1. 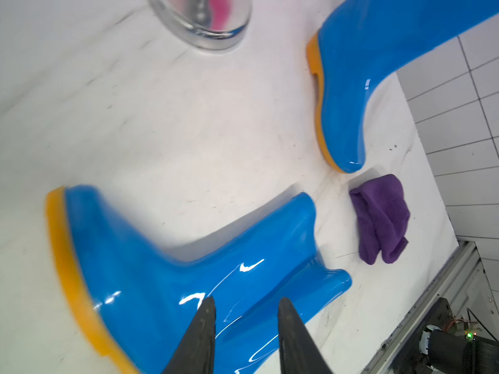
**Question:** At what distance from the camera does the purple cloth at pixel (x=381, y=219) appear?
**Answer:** 13.6 in.

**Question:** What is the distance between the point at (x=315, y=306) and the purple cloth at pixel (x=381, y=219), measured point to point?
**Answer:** 6.8 in.

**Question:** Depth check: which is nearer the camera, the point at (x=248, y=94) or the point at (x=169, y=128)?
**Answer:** The point at (x=169, y=128).

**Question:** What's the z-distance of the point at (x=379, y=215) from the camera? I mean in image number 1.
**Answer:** 13.7 in.

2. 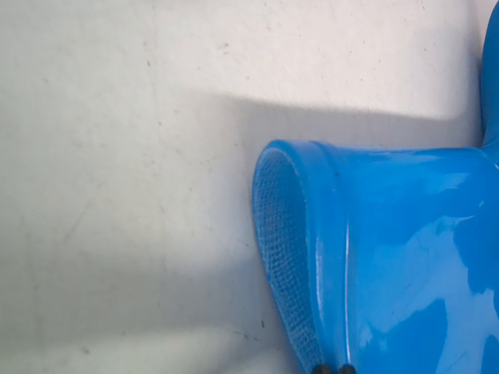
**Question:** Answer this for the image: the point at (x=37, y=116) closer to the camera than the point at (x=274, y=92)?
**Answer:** Yep.

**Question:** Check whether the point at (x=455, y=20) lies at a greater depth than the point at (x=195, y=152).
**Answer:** Yep.

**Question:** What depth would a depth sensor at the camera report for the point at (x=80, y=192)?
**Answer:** 3.4 in.

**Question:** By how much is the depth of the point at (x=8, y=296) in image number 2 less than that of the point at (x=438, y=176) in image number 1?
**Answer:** 18.9 in.

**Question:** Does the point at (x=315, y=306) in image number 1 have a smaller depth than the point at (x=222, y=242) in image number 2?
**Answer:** Nope.

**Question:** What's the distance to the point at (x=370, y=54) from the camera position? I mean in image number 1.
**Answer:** 11.1 in.

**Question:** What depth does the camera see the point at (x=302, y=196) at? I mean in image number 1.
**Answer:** 11.8 in.

